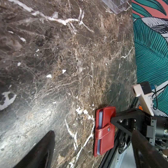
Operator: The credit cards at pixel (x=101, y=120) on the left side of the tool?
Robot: Nope
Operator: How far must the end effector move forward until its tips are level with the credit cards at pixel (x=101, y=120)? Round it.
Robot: About 12 centimeters
